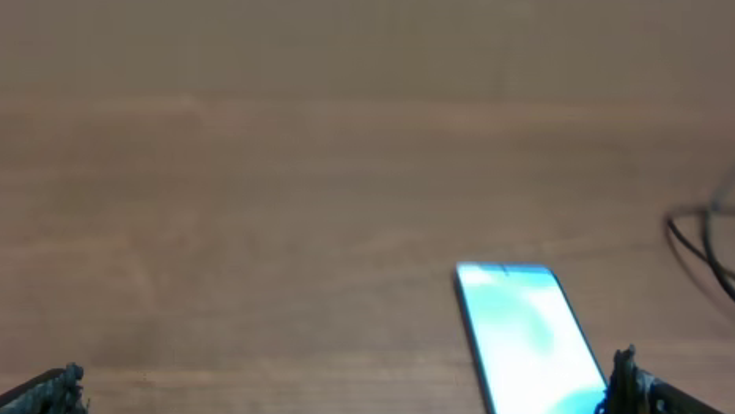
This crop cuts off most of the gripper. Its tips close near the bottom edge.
[request] After a 0.068 m push forward along its pointing axis, is the end effector still shy of the phone near x=539, y=372? Answer in JSON.
[reply] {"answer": true}
[request] In this picture, the phone near x=539, y=372 is left of the gripper or right? Answer in JSON.
[reply] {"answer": "right"}
